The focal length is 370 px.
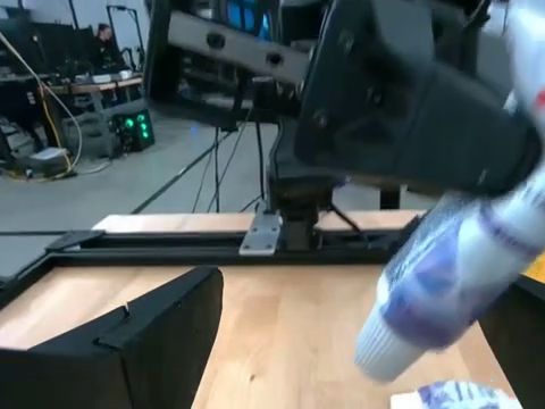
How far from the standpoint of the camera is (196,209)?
281.2 centimetres

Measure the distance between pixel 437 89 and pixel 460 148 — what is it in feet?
0.050

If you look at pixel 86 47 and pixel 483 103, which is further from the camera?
pixel 86 47

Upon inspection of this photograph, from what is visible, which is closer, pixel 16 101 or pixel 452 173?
pixel 452 173

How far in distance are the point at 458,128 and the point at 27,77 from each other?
4.670 metres

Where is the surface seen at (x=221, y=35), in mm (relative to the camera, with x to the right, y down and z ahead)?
(-17, -57, 126)

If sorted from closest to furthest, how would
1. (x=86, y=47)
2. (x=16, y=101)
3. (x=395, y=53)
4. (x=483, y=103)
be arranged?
1. (x=483, y=103)
2. (x=395, y=53)
3. (x=16, y=101)
4. (x=86, y=47)

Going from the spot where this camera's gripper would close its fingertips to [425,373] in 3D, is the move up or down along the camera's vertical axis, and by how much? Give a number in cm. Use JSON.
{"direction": "down", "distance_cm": 13.4}

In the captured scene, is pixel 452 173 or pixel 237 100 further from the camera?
pixel 237 100

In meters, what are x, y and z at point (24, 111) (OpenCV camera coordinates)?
(-2.509, -0.942, 4.011)

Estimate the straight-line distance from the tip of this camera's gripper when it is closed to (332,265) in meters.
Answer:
0.397

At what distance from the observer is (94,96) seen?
4305 mm

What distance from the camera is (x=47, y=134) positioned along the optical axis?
4.176m

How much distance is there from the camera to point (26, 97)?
156.82 inches

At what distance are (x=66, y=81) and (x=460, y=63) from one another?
15.844ft

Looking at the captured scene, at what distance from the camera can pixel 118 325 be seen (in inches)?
2.71

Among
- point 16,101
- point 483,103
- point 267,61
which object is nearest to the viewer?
point 483,103

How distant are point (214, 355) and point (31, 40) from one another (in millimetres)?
4571

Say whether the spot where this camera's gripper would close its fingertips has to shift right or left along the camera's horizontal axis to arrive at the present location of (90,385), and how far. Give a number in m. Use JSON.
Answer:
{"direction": "left", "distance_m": 0.048}

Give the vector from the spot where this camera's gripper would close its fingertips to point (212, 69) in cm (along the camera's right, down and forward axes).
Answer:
(-4.3, -6.9, 2.9)

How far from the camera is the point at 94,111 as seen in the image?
4357mm

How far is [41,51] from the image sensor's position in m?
3.933

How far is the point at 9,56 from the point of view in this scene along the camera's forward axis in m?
3.813

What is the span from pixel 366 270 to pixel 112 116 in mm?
4557

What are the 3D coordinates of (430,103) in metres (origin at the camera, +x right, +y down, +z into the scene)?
(0.036, -0.023, 0.081)

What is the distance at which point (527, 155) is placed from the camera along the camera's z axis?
0.064 metres

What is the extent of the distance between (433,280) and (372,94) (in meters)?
0.051
